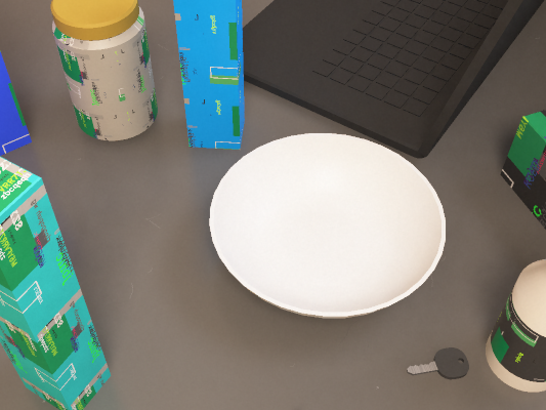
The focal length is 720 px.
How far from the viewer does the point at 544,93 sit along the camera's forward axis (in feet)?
2.238

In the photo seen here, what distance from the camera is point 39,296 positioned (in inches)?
14.70

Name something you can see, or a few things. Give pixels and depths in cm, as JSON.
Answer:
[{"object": "jar", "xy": [105, 56], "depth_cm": 56.0}, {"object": "bowl", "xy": [327, 224], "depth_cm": 57.3}]

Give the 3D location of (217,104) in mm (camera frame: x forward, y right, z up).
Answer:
(591, -45, 82)

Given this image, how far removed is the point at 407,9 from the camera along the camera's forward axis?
74.3 centimetres

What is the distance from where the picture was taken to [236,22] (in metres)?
0.529

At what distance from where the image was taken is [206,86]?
22.74 inches

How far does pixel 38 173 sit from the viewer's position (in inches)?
24.00

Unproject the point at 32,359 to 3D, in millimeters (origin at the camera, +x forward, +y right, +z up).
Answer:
(420, -142, -91)

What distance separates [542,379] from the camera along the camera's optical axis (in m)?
0.473

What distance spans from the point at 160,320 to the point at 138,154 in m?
0.171

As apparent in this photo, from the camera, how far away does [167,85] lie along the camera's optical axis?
2.246 feet
